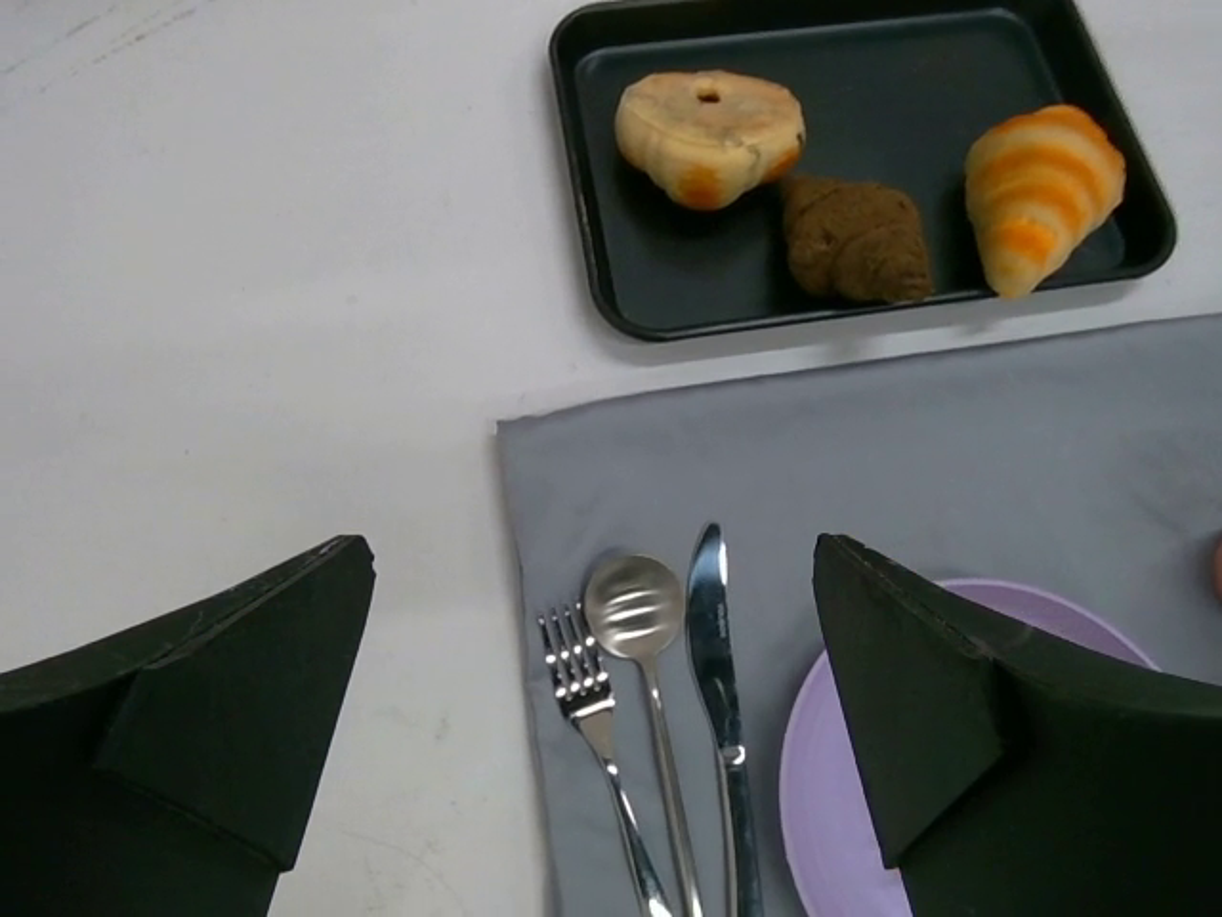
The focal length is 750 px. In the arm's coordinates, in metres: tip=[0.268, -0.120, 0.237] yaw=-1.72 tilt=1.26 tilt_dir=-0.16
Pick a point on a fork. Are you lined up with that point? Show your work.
Fork: at (569, 650)
Spot straight below the gripper: (594, 669)
Offset right in the image ≈ -0.011 m
Offset up in the image ≈ 0.008 m
Image right, in the arm's axes = (cos(yaw), sin(yaw)) = (cos(-1.72), sin(-1.72)) = (-0.149, -0.989)
Image up, in the arm's axes = (-sin(yaw), cos(yaw)) = (0.989, -0.149)
Move = offset right · image right + offset up · image up = -0.011 · (-0.149, -0.989) + 0.008 · (0.989, -0.149) = (0.010, 0.010) m
Target = tip + move = (0.268, -0.120) + (0.010, 0.010) = (0.278, -0.110) m
Distance to move = √(0.010² + 0.010²) = 0.014 m
Lined up (within 0.02 m)? 0.014 < 0.02, so yes
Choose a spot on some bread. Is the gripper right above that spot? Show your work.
Bread: at (715, 134)
Spot straight below the gripper: (594, 669)
Offset right in the image ≈ 0.064 m
Offset up in the image ≈ 0.269 m
Image right, in the arm's axes = (cos(yaw), sin(yaw)) = (cos(-1.72), sin(-1.72)) = (-0.149, -0.989)
Image up, in the arm's axes = (-sin(yaw), cos(yaw)) = (0.989, -0.149)
Move = offset right · image right + offset up · image up = 0.064 · (-0.149, -0.989) + 0.269 · (0.989, -0.149) = (0.257, -0.103) m
Target = tip + move = (0.268, -0.120) + (0.257, -0.103) = (0.525, -0.223) m
Distance to move = √(0.257² + (-0.103)²) = 0.277 m
Lined up (within 0.02 m)? 0.277 ≥ 0.02, so no
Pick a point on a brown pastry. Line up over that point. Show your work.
Brown pastry: at (854, 237)
Spot straight below the gripper: (594, 669)
Offset right in the image ≈ 0.132 m
Offset up in the image ≈ 0.206 m
Image right, in the arm's axes = (cos(yaw), sin(yaw)) = (cos(-1.72), sin(-1.72)) = (-0.149, -0.989)
Image up, in the arm's axes = (-sin(yaw), cos(yaw)) = (0.989, -0.149)
Move = offset right · image right + offset up · image up = 0.132 · (-0.149, -0.989) + 0.206 · (0.989, -0.149) = (0.184, -0.161) m
Target = tip + move = (0.268, -0.120) + (0.184, -0.161) = (0.452, -0.281) m
Distance to move = √(0.184² + (-0.161)²) = 0.244 m
Lined up before the move (within 0.02 m)? 0.244 ≥ 0.02, so no
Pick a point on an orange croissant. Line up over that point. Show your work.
Orange croissant: at (1045, 172)
Spot straight below the gripper: (594, 669)
Offset right in the image ≈ 0.239 m
Offset up in the image ≈ 0.248 m
Image right, in the arm's axes = (cos(yaw), sin(yaw)) = (cos(-1.72), sin(-1.72)) = (-0.149, -0.989)
Image up, in the arm's axes = (-sin(yaw), cos(yaw)) = (0.989, -0.149)
Move = offset right · image right + offset up · image up = 0.239 · (-0.149, -0.989) + 0.248 · (0.989, -0.149) = (0.210, -0.273) m
Target = tip + move = (0.268, -0.120) + (0.210, -0.273) = (0.478, -0.393) m
Distance to move = √(0.210² + (-0.273)²) = 0.344 m
Lined up before the move (within 0.02 m)? 0.344 ≥ 0.02, so no
